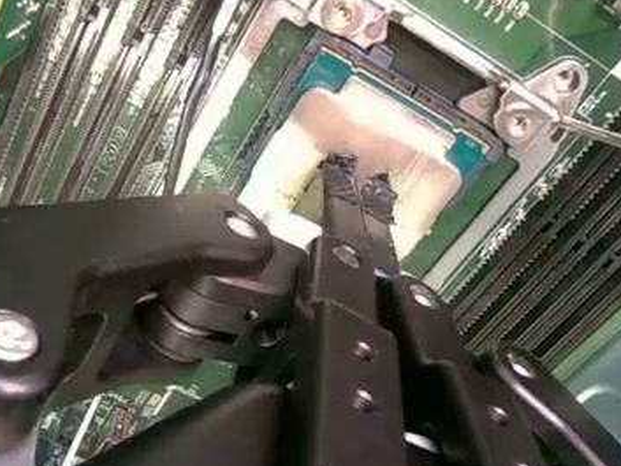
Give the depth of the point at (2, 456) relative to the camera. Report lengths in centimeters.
around 6.6 cm
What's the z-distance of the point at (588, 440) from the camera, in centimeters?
around 10.7 cm
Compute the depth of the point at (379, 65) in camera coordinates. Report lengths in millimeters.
around 153 mm
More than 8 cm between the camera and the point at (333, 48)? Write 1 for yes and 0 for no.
1
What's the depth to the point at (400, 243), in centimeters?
around 17.0 cm
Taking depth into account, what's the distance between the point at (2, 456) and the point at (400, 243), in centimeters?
around 11.7 cm
